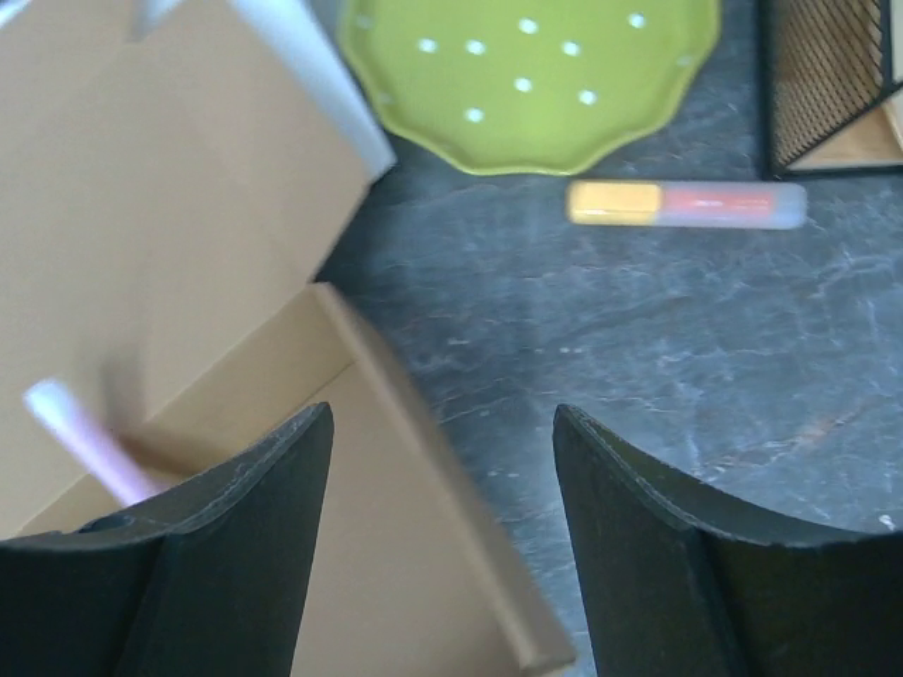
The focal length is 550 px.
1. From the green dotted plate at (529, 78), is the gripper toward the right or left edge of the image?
Left
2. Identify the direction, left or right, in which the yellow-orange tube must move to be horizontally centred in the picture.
Left
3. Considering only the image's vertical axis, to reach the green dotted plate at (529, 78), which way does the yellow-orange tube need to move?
Up
